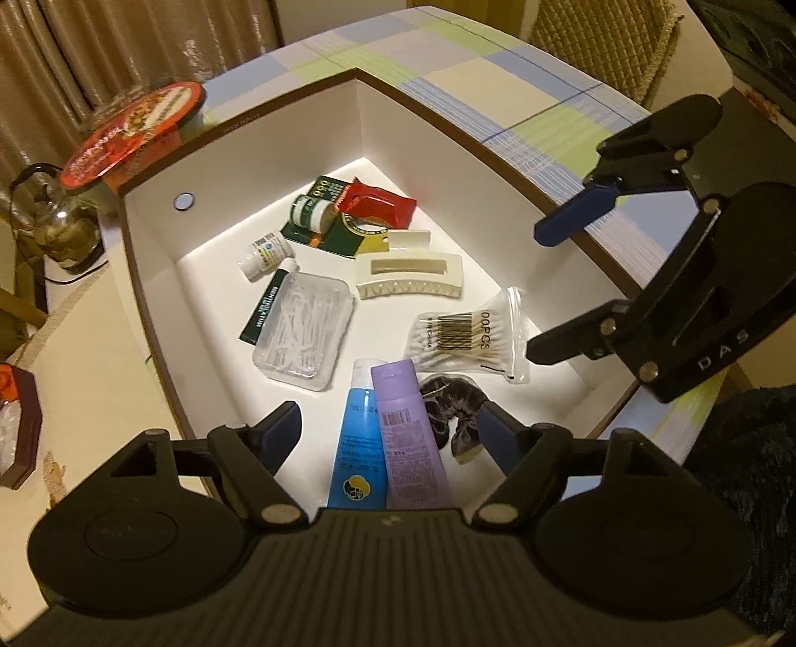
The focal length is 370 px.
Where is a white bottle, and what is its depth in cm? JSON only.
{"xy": [263, 253], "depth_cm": 30.5}
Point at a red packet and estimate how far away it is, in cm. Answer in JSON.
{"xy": [377, 202], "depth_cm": 31.8}
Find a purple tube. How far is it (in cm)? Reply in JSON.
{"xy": [405, 428], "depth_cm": 22.1}
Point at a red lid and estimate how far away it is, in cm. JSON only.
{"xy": [135, 134], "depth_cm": 30.4}
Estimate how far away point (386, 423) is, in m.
0.225
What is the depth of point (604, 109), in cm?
45.0
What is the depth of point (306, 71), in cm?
49.2
